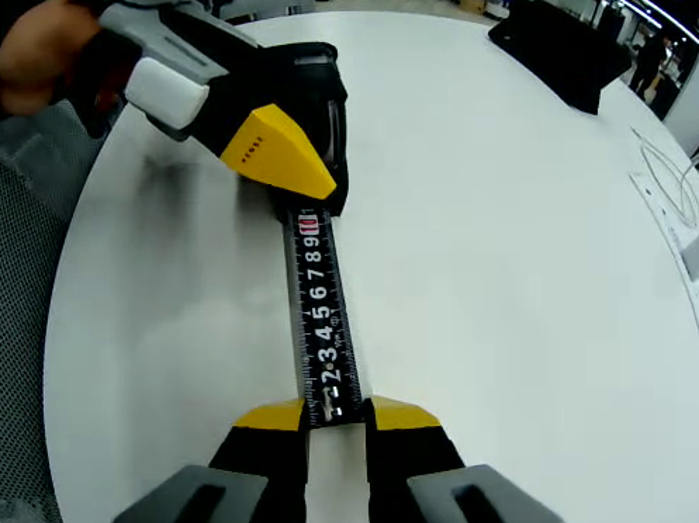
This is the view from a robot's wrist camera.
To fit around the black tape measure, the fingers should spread 0.9 inches.
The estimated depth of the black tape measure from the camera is 4.6 inches.
